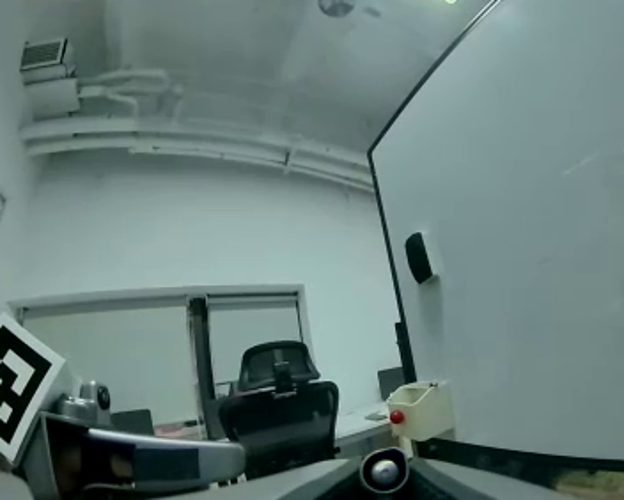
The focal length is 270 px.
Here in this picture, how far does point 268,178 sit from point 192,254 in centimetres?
95.8

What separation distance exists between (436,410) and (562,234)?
40.7 cm

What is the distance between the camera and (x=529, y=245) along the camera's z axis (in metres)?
0.340

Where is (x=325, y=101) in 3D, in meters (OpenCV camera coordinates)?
(0.076, -1.465, 2.670)

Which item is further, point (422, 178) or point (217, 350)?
point (217, 350)

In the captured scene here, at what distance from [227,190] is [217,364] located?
4.570ft

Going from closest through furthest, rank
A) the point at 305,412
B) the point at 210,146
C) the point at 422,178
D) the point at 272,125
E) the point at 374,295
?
the point at 422,178 → the point at 305,412 → the point at 210,146 → the point at 374,295 → the point at 272,125

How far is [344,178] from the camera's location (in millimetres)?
2651

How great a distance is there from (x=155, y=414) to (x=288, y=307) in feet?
4.201

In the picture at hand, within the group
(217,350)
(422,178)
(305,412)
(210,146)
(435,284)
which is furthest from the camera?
(210,146)

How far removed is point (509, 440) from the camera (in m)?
0.300

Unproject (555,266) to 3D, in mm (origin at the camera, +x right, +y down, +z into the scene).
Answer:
(348, 2, 292)

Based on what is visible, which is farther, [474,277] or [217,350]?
[217,350]

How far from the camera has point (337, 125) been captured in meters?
2.893

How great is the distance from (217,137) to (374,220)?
5.276 ft

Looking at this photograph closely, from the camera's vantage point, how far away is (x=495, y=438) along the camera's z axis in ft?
1.076

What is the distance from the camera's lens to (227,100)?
2438mm

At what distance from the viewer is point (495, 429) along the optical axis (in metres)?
0.333

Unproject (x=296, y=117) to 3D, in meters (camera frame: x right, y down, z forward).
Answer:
(-0.185, -1.313, 2.746)

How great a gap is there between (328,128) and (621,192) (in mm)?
2933

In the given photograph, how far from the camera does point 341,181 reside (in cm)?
266.3

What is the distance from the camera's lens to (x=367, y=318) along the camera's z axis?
226.2cm

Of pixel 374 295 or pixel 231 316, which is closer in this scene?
pixel 231 316
